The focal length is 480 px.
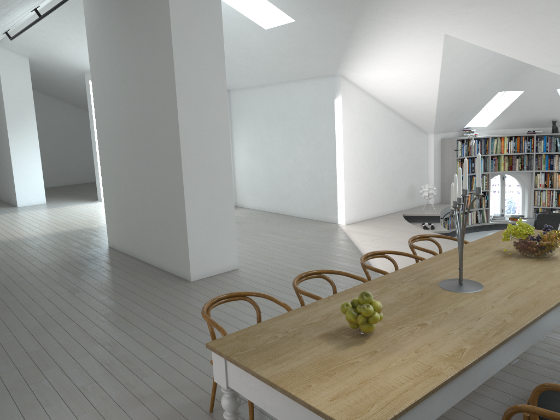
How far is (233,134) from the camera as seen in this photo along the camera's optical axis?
10873mm

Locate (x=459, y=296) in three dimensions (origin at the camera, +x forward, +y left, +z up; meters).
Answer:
(2.88, -1.06, -0.60)

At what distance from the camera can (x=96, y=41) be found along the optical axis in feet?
23.5

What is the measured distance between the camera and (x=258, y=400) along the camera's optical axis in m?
2.17

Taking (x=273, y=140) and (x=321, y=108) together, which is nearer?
(x=321, y=108)

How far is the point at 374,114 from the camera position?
29.2 ft

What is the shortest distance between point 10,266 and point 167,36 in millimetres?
4136

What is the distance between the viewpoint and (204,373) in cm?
371

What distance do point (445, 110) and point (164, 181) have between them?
18.0 ft

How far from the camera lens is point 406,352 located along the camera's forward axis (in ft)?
7.29

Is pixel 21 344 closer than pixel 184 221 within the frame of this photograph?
Yes

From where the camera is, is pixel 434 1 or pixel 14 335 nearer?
pixel 14 335

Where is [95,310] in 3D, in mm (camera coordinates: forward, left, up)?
(5108, 1939, -1217)

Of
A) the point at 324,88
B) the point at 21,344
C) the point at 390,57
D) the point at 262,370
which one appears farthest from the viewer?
the point at 324,88

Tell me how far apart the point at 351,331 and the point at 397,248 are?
4.68 metres

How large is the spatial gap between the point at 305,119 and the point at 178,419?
21.9ft

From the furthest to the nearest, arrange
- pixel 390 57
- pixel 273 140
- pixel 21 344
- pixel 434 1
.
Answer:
pixel 273 140 > pixel 390 57 > pixel 434 1 > pixel 21 344

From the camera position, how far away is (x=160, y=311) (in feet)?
16.4

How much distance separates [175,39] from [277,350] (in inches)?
167

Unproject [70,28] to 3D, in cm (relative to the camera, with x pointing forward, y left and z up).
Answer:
(954, 413, 329)

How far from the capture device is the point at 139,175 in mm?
6646

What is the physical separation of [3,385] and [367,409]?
10.2 ft

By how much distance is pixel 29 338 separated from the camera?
449cm
